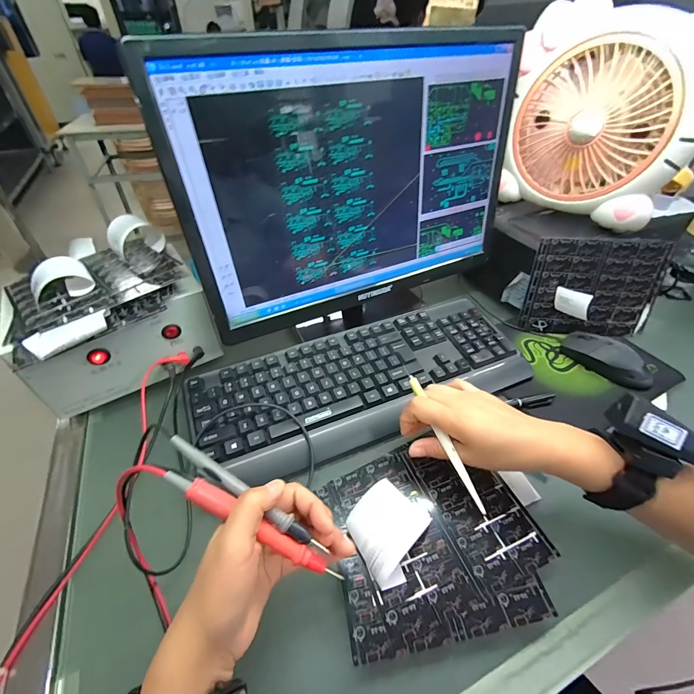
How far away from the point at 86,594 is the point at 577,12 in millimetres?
839

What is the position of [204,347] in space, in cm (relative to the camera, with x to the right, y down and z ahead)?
(-19.5, 0.0, 47.1)

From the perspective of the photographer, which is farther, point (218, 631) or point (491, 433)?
point (491, 433)

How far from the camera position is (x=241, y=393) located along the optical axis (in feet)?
1.342

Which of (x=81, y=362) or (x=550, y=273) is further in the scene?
(x=550, y=273)

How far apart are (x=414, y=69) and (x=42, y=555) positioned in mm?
614

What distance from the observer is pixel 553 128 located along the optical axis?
1.664 ft

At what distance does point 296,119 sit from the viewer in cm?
34.8

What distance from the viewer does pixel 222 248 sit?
1.247 ft

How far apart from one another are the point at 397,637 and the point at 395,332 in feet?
1.079

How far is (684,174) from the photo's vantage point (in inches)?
23.77

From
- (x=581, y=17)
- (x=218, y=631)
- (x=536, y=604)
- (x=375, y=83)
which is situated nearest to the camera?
(x=218, y=631)

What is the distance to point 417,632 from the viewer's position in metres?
0.267

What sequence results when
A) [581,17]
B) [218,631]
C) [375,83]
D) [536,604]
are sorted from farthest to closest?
[581,17], [375,83], [536,604], [218,631]

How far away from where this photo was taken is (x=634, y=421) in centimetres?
26.4

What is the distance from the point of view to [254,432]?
380 mm

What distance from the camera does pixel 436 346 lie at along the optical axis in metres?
0.477

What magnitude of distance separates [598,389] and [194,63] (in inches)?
22.92

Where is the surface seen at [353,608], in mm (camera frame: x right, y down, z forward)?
(5, 211, 278)

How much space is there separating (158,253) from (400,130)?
339 millimetres

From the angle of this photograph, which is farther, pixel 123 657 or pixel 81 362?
pixel 81 362

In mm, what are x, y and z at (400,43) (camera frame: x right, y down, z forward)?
(56, -317, 359)

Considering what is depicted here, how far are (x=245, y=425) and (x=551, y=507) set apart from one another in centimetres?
34.2
